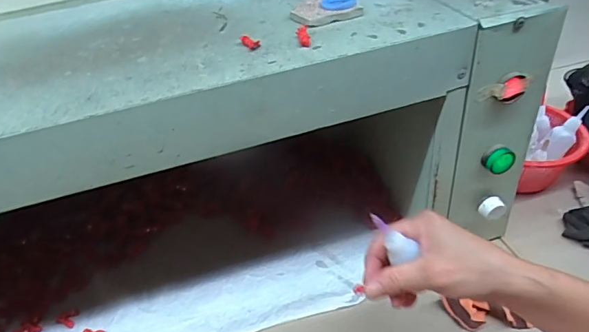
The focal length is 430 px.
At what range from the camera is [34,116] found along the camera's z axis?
30.0 centimetres

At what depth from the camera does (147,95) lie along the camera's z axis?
0.309m

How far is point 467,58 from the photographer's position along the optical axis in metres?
0.365

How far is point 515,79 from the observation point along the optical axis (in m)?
0.385

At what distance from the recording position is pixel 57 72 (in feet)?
1.150

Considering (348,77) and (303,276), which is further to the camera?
(303,276)

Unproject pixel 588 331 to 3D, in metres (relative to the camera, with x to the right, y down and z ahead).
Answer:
(0.222, 0.125, 0.336)

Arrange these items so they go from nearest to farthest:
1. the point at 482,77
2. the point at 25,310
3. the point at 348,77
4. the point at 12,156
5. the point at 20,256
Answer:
1. the point at 12,156
2. the point at 348,77
3. the point at 482,77
4. the point at 25,310
5. the point at 20,256

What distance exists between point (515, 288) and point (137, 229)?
43.3 centimetres

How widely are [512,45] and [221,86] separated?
248mm

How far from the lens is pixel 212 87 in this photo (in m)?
0.312

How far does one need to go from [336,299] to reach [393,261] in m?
0.152

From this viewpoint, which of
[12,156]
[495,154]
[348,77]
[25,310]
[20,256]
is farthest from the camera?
[20,256]

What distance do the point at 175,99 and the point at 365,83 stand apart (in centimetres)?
15.0

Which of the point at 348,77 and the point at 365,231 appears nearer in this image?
the point at 348,77

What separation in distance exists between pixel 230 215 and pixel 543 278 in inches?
14.28

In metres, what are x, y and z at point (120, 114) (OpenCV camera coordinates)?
(-0.124, -0.037, 0.303)

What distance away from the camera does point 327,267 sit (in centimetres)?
50.9

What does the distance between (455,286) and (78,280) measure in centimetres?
43.1

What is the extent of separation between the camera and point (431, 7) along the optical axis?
0.379 meters

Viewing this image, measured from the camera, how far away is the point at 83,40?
15.91 inches

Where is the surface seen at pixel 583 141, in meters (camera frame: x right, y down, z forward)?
(0.370, -0.032, 0.567)
